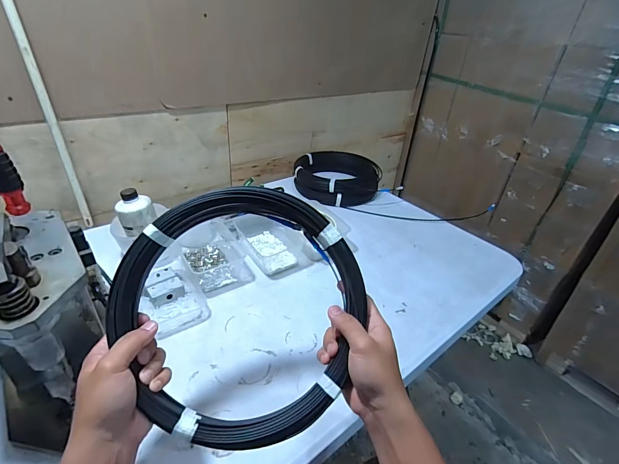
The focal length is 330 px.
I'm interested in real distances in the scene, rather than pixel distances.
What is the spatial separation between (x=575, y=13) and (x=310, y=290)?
1.209m

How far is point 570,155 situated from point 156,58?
4.438ft

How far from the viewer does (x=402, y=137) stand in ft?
5.477

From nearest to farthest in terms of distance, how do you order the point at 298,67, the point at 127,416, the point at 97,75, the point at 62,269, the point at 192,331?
the point at 127,416, the point at 62,269, the point at 192,331, the point at 97,75, the point at 298,67

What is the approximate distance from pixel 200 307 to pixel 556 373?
4.951 feet

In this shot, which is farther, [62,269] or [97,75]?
[97,75]

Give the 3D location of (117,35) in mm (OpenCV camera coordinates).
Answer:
(-456, -467, 782)

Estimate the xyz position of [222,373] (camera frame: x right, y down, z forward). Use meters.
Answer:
(-0.143, 0.232, 0.541)

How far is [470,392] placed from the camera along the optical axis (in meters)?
1.299

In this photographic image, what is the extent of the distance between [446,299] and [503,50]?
1046 millimetres

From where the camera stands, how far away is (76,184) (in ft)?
2.611

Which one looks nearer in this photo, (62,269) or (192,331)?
(62,269)

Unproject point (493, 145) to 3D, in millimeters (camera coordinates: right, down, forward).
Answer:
(750, -354, 1341)

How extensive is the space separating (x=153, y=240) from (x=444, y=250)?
73.4 cm

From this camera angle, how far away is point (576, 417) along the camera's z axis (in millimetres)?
1206

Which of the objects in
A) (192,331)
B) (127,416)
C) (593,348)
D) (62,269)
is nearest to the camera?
(127,416)

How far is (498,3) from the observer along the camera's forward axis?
1.177 metres

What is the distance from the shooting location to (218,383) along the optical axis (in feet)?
1.724

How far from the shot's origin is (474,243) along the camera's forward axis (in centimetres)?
89.9

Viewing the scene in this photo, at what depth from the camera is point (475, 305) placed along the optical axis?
2.288 feet

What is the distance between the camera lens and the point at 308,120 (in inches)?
49.88

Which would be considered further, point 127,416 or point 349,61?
point 349,61

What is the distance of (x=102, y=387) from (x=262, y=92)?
0.996 m
